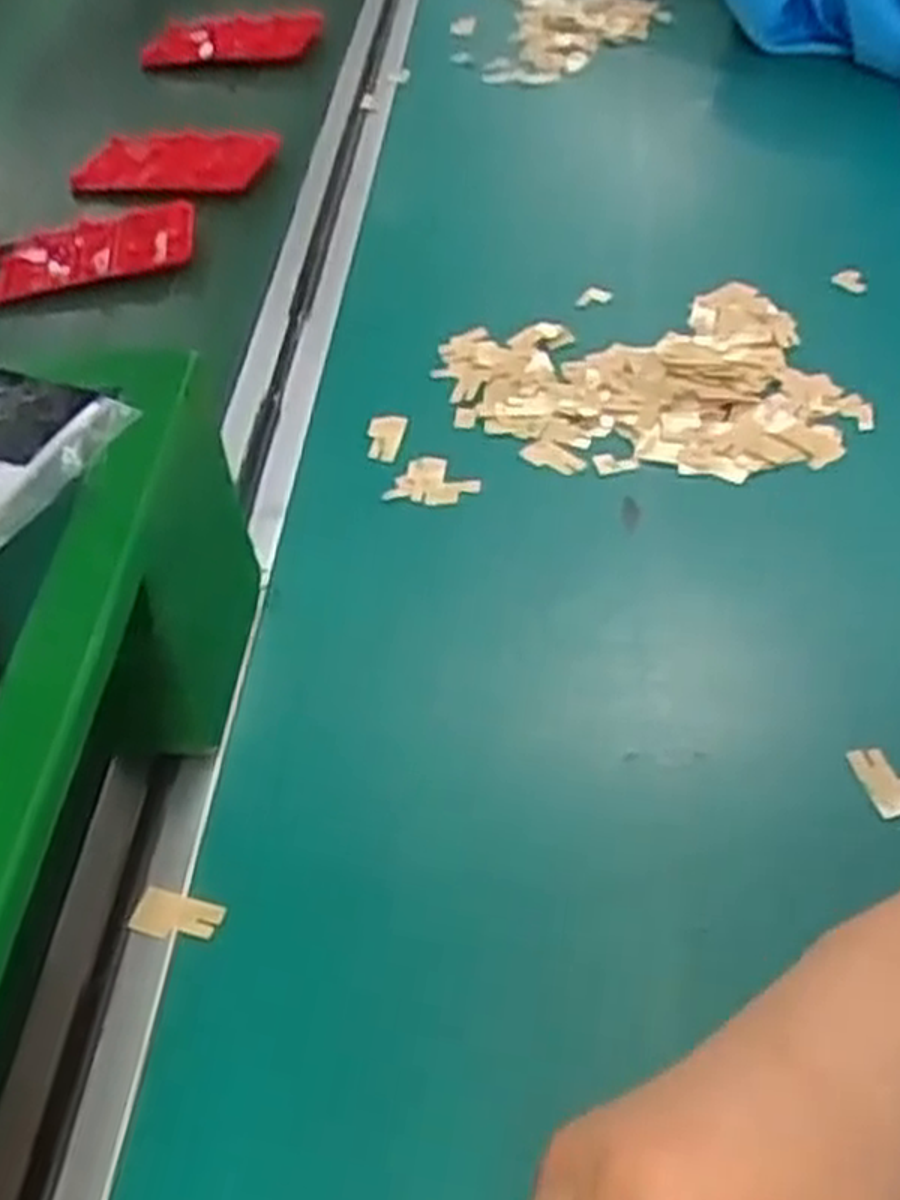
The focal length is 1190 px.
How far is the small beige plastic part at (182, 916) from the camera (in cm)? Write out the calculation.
Edges: (135, 906), (220, 927)
Real span ≈ 2.8 cm
Apparent span = √((220 - 135)² + (927 - 906)²) = 88 px
Depth = focal length × real span / apparent span = 1190 × 2.8 / 88 = 37.9 cm
